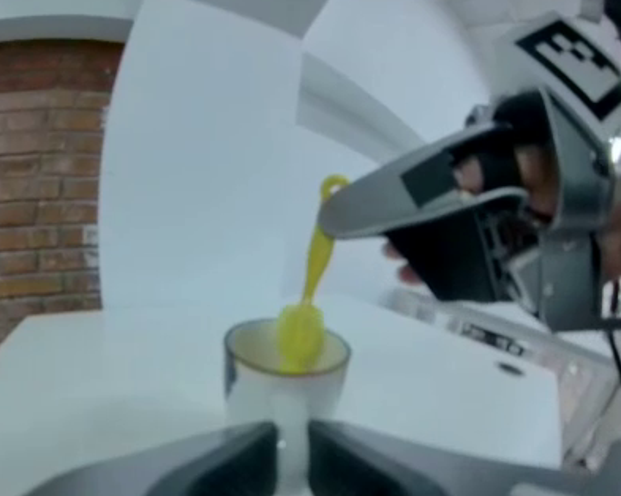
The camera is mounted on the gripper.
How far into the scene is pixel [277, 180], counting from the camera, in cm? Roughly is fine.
58
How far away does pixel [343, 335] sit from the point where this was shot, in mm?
399
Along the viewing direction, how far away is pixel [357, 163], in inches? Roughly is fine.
40
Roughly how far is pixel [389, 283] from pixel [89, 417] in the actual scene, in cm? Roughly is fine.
130
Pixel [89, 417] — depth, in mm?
118
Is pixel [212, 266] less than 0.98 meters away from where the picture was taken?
yes
